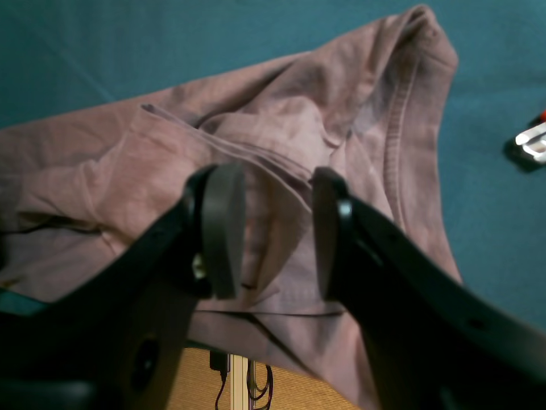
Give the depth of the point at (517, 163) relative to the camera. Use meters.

0.170

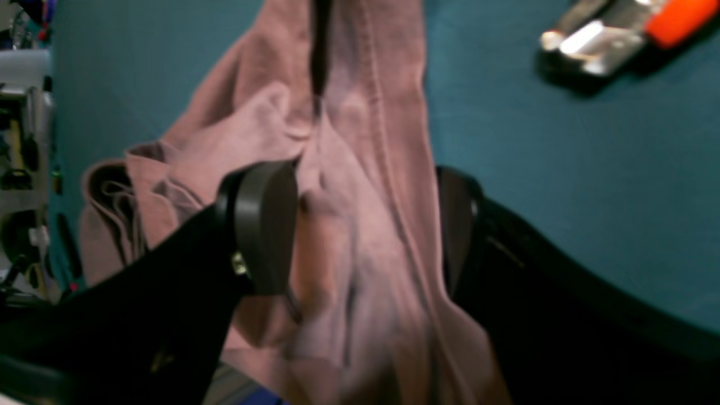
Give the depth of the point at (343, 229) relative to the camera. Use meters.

0.112

